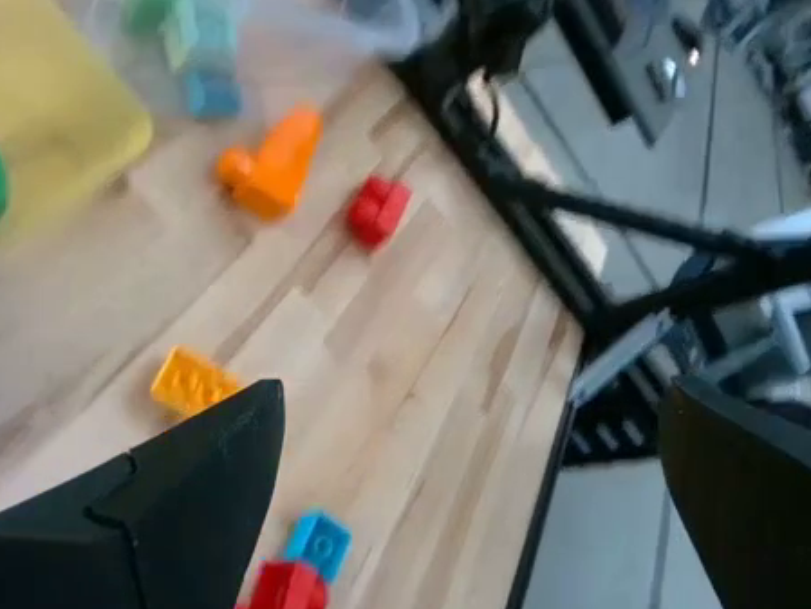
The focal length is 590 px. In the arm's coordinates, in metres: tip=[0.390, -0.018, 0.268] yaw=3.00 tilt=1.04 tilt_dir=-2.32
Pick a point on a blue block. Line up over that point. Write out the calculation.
Blue block: pixel (320, 539)
Where the gripper would land: (52, 505)
Gap right in the image ≈ 0.153 m
Gap up in the image ≈ -0.012 m
Image right, in the arm's axes = (cos(yaw), sin(yaw)) = (cos(3.00), sin(3.00)) = (-0.990, 0.141)
Image up, in the arm's axes = (-sin(yaw), cos(yaw)) = (-0.141, -0.990)
Move = gap right · image right + gap up · image up = 0.153 · (-0.990, 0.141) + (-0.012) · (-0.141, -0.990) = (-0.150, 0.033) m
Goal = tip + move = (0.390, -0.018) + (-0.150, 0.033) = (0.240, 0.015) m
Length of the move = √((-0.150)² + 0.033²) = 0.154 m
Lined up already (within 0.02 m)? 0.154 ≥ 0.02, so no
